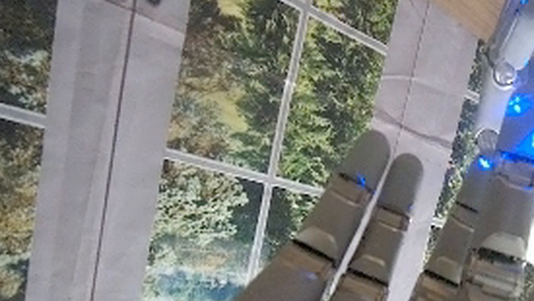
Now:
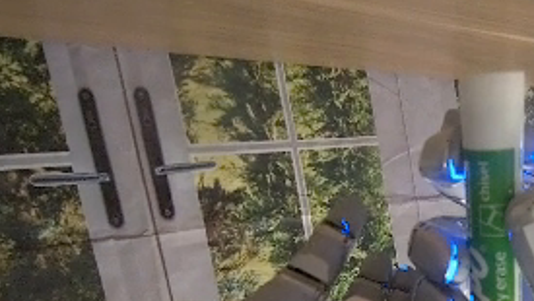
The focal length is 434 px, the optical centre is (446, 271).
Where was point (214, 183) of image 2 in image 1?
out of view
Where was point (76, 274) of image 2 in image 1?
[30, 2]
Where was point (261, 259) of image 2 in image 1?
[229, 97]
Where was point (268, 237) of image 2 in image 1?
[245, 81]
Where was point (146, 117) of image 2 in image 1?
out of view
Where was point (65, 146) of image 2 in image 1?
out of view
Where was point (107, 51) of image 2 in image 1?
out of view
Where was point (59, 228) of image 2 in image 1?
out of view
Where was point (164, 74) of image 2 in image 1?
out of view
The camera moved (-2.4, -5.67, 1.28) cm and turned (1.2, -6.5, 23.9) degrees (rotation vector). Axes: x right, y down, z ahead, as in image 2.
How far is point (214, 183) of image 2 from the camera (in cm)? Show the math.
In image 1: out of view, so can't triangulate
Estimated depth: about 49.0 cm
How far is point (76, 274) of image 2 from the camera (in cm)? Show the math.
In image 1: (30, 2)
Lens distortion: small, but non-square pixels can throw off triangulation
Estimated depth: about 42.6 cm
